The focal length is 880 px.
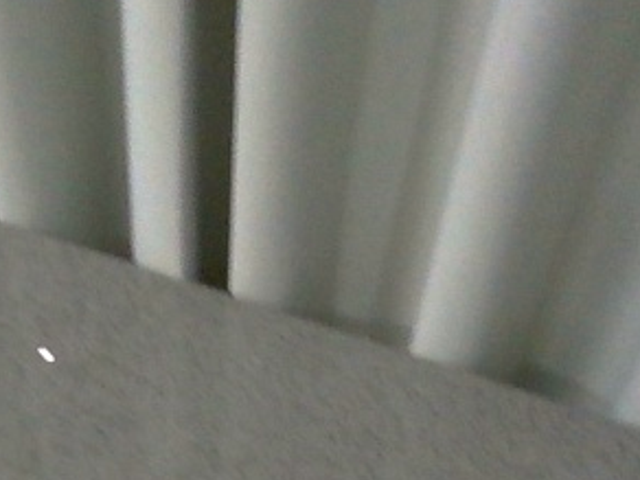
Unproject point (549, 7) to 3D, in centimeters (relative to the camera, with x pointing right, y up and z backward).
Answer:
(9.1, 9.3, -39.0)

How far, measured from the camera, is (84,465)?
1.333 feet

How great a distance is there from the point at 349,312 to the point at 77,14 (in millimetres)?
237

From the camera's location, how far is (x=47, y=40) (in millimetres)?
508

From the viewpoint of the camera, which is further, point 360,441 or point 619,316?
point 619,316

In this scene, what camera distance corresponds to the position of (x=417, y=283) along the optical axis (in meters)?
0.511

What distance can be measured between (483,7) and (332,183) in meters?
0.126

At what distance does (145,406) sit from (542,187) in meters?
0.225

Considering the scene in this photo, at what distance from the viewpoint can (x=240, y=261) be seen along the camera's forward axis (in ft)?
1.699

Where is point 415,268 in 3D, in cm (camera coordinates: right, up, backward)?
(5.3, -1.7, -51.1)

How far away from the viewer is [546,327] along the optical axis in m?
0.509

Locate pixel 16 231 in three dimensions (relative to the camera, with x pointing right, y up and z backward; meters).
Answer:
(-0.198, 0.007, -0.555)

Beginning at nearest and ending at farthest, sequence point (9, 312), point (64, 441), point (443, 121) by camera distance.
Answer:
point (64, 441) < point (443, 121) < point (9, 312)

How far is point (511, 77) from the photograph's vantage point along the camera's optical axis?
0.409m

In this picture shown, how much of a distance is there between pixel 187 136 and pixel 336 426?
0.175m

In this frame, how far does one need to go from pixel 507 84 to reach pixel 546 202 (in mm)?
74

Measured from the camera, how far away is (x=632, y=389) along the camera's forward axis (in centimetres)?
49.0

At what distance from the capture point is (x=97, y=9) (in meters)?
0.513

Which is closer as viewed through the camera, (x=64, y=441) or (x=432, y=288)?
(x=64, y=441)

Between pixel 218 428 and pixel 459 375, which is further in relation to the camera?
pixel 459 375

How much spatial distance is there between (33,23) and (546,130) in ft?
0.933

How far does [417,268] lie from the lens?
509 millimetres

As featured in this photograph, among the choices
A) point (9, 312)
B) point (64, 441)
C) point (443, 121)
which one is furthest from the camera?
point (9, 312)
